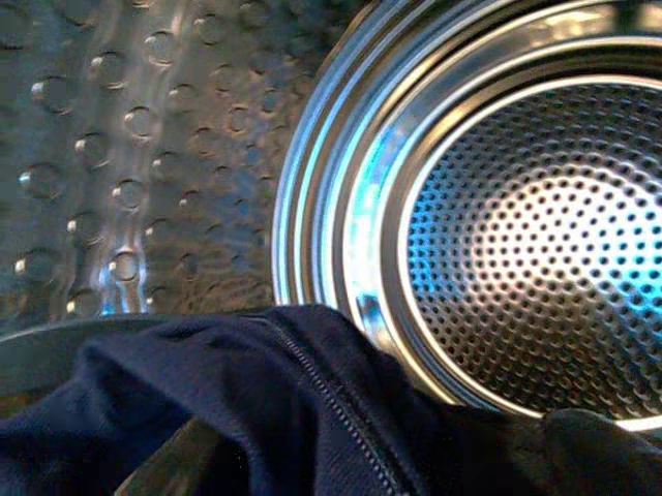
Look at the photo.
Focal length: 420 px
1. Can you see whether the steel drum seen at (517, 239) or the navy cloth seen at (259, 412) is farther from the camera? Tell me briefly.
I'd go with the steel drum.
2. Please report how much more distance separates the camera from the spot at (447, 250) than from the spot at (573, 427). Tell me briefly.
Something like 0.382 m.
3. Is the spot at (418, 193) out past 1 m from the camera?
nope
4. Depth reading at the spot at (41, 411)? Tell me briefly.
0.094 m, roughly.
